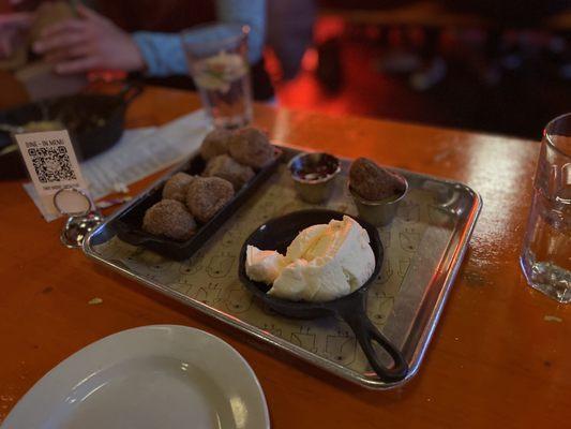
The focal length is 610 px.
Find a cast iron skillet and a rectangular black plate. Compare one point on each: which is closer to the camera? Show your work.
Cast iron skillet: pixel (339, 306), depth ~ 47.5 cm
Rectangular black plate: pixel (204, 230), depth ~ 57.3 cm
Comparison: 47.5 < 57.3
Closer: cast iron skillet
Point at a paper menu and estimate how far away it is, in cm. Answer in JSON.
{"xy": [139, 156], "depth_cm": 77.6}
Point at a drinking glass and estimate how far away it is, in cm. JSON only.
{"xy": [221, 72], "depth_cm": 82.2}
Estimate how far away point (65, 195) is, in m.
0.624
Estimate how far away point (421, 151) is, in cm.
72.4
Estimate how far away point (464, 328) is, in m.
0.496
